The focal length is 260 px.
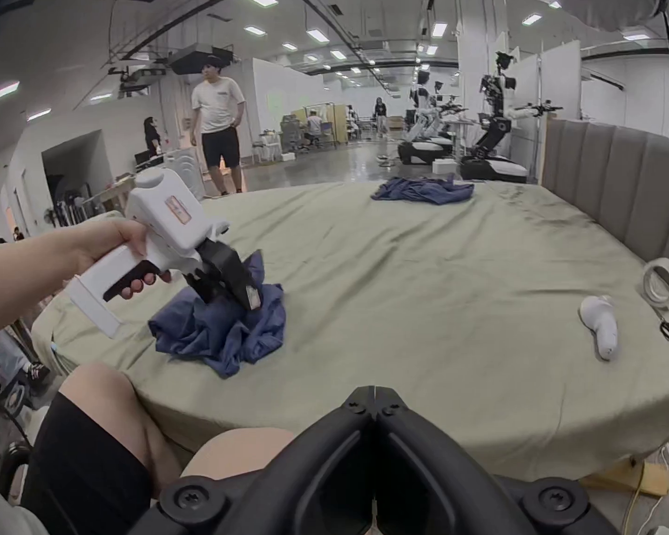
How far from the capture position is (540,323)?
0.315 m

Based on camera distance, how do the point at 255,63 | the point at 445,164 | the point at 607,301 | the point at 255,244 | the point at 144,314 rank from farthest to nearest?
the point at 255,63 > the point at 445,164 > the point at 255,244 > the point at 144,314 > the point at 607,301

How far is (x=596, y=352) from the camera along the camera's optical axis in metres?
0.238

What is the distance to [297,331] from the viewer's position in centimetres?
38.9

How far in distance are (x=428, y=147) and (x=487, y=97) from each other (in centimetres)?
164.7

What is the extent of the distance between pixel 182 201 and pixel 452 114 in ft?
14.599

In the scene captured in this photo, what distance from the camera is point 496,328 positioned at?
1.082 ft

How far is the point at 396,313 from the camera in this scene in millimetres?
393

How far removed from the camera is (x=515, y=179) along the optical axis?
214.0 cm

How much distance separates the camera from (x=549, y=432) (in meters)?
0.183

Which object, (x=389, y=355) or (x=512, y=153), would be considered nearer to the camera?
(x=389, y=355)

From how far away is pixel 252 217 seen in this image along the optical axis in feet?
3.072

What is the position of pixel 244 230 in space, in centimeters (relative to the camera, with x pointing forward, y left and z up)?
(81.8, 28.8, 11.8)

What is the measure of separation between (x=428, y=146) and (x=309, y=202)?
11.565ft

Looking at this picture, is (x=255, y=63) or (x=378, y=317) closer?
(x=378, y=317)

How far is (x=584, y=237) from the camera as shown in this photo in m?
0.509

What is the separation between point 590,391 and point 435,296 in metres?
0.285

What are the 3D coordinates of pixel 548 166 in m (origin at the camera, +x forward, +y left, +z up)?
(0.879, -0.945, 0.483)

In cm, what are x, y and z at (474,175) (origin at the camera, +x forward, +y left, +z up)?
(230.3, -136.5, 94.7)

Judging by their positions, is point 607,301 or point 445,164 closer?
point 607,301

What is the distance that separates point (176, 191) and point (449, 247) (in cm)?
52.6

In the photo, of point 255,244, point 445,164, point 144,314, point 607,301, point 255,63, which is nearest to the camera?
point 607,301

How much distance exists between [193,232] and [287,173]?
489.0 cm
